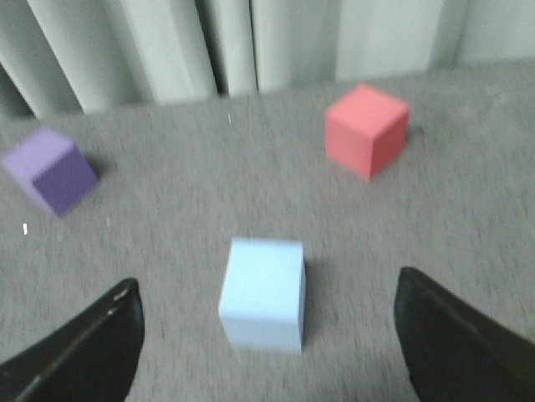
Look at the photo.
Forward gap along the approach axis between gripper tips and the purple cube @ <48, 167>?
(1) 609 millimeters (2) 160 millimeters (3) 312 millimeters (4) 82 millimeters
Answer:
3
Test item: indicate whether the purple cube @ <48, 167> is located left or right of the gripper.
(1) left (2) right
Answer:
1
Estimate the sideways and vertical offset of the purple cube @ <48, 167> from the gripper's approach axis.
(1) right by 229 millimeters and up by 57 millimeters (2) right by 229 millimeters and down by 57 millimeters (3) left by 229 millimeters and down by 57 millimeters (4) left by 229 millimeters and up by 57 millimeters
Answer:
3
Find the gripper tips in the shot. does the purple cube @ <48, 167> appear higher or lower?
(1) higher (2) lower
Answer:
1
